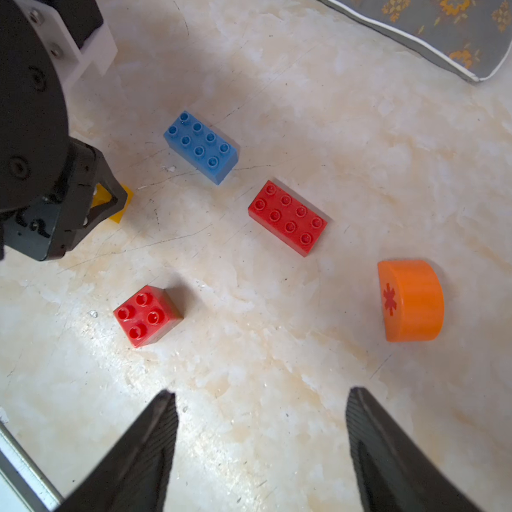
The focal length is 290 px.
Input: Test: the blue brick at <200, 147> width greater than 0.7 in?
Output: Yes
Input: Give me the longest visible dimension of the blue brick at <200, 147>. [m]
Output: 0.069 m
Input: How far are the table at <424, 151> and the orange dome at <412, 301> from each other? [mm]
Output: 148 mm
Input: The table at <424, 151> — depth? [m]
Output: 0.285 m
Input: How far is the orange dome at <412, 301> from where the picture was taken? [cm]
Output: 22.1 cm
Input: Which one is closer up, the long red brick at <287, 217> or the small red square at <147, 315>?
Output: The small red square
